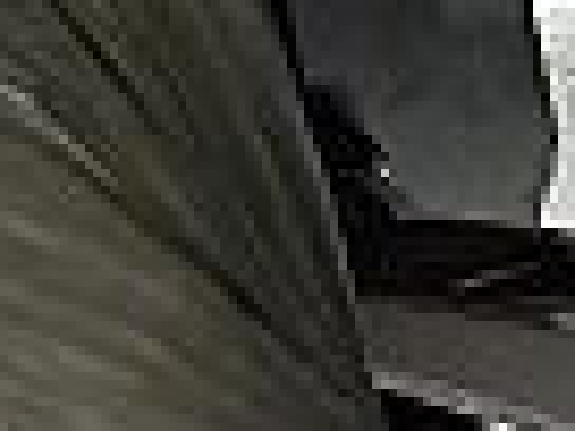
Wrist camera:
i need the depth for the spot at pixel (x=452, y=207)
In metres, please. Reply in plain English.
The spot at pixel (x=452, y=207) is at a depth of 0.560 m.

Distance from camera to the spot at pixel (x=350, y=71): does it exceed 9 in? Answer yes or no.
Yes

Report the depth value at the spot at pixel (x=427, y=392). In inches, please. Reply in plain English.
The range from the camera to the spot at pixel (x=427, y=392) is 9.6 in.

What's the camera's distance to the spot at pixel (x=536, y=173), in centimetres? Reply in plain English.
In this image, the depth of the spot at pixel (x=536, y=173) is roughly 61.2 cm.

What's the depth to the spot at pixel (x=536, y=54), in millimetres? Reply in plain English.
From the lens, the spot at pixel (x=536, y=54) is about 618 mm away.

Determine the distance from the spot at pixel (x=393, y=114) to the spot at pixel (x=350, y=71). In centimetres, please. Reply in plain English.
The actual distance between the spot at pixel (x=393, y=114) and the spot at pixel (x=350, y=71) is close to 4.2 cm.

